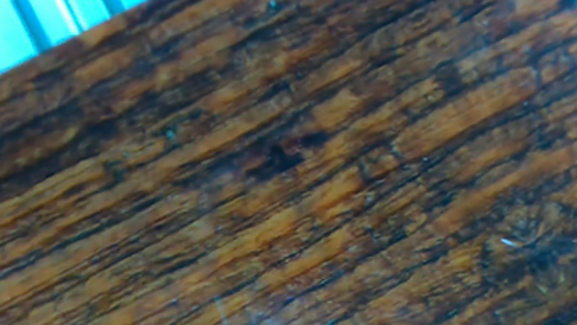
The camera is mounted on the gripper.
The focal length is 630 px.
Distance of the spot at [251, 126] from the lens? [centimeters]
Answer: 32.3 cm.
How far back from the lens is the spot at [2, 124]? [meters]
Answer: 0.315 m.
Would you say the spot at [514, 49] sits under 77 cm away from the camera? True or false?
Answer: True.
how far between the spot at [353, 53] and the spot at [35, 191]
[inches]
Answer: 6.8 in.
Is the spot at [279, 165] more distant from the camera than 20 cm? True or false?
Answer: True.
